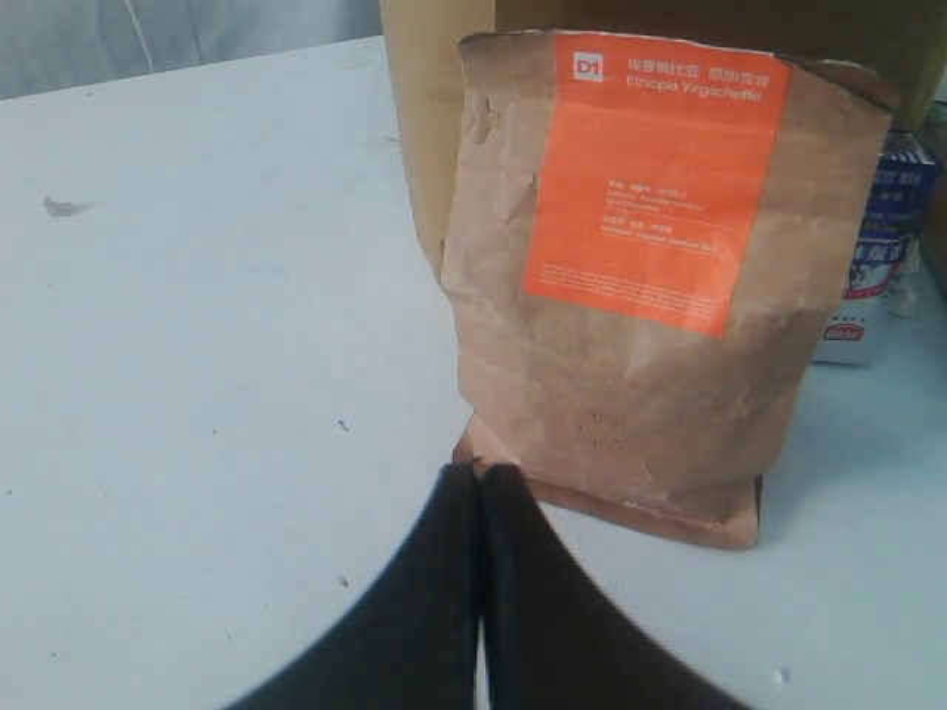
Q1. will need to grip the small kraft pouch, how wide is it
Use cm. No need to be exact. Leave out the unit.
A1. 12

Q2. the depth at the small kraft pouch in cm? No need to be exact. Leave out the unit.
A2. 22

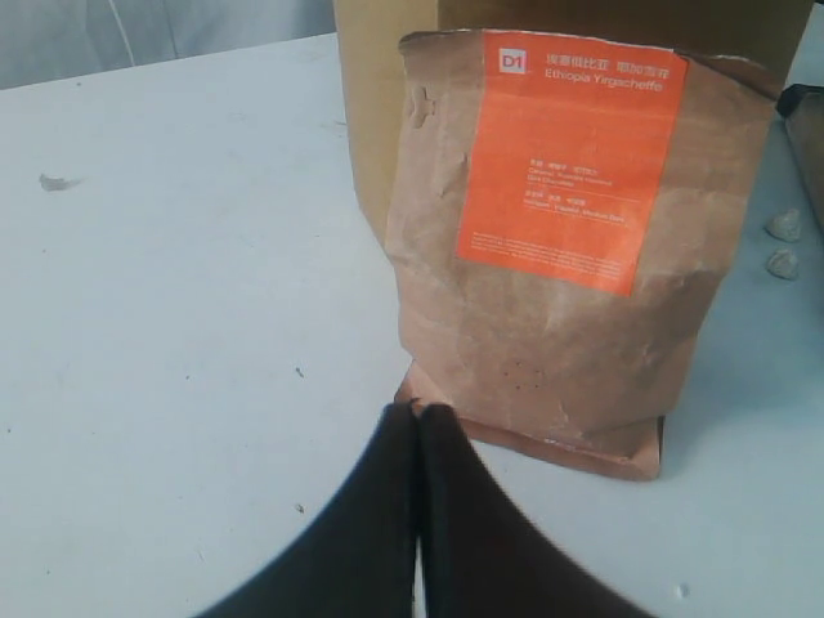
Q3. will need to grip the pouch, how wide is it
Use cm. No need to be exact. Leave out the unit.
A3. 14

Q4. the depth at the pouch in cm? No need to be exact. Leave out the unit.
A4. 25

